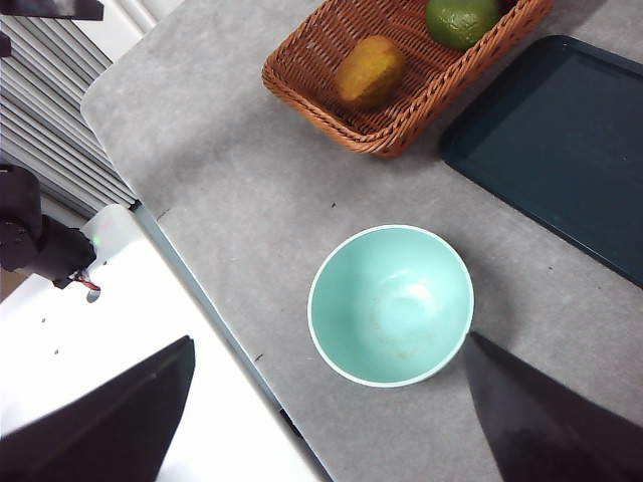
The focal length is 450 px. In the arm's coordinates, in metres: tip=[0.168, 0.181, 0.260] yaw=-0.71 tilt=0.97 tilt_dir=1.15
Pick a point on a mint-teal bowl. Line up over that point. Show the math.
Mint-teal bowl: pixel (392, 296)
Where the gripper would land: (461, 448)
Error right in the picture ≈ -0.038 m
Error up in the picture ≈ 0.115 m
Picture right, in the arm's axes = (cos(yaw), sin(yaw)) = (cos(-0.71), sin(-0.71)) = (0.758, -0.652)
Picture up, in the arm's axes = (-sin(yaw), cos(yaw)) = (0.652, 0.758)
Move = error right · picture right + error up · picture up = -0.038 · (0.758, -0.652) + 0.115 · (0.652, 0.758) = (0.046, 0.112) m
Target = tip + move = (0.168, 0.181) + (0.046, 0.112) = (0.214, 0.293) m
Length of the move = √(0.046² + 0.112²) = 0.121 m
Already lined up (within 0.02 m)? 0.121 ≥ 0.02, so no
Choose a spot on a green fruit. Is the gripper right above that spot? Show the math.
Green fruit: pixel (456, 22)
Where the gripper would land: (461, 448)
Error right in the picture ≈ 0.055 m
Error up in the picture ≈ 0.341 m
Picture right, in the arm's axes = (cos(yaw), sin(yaw)) = (cos(-0.71), sin(-0.71)) = (0.758, -0.652)
Picture up, in the arm's axes = (-sin(yaw), cos(yaw)) = (0.652, 0.758)
Move = error right · picture right + error up · picture up = 0.055 · (0.758, -0.652) + 0.341 · (0.652, 0.758) = (0.264, 0.223) m
Target = tip + move = (0.168, 0.181) + (0.264, 0.223) = (0.432, 0.404) m
Length of the move = √(0.264² + 0.223²) = 0.346 m
Lined up (within 0.02 m)? 0.346 ≥ 0.02, so no
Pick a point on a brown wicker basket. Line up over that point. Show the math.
Brown wicker basket: pixel (299, 69)
Where the gripper would land: (461, 448)
Error right in the picture ≈ -0.111 m
Error up in the picture ≈ 0.374 m
Picture right, in the arm's axes = (cos(yaw), sin(yaw)) = (cos(-0.71), sin(-0.71)) = (0.758, -0.652)
Picture up, in the arm's axes = (-sin(yaw), cos(yaw)) = (0.652, 0.758)
Move = error right · picture right + error up · picture up = -0.111 · (0.758, -0.652) + 0.374 · (0.652, 0.758) = (0.160, 0.356) m
Target = tip + move = (0.168, 0.181) + (0.160, 0.356) = (0.328, 0.537) m
Length of the move = √(0.160² + 0.356²) = 0.390 m
Already lined up (within 0.02 m)? 0.390 ≥ 0.02, so no
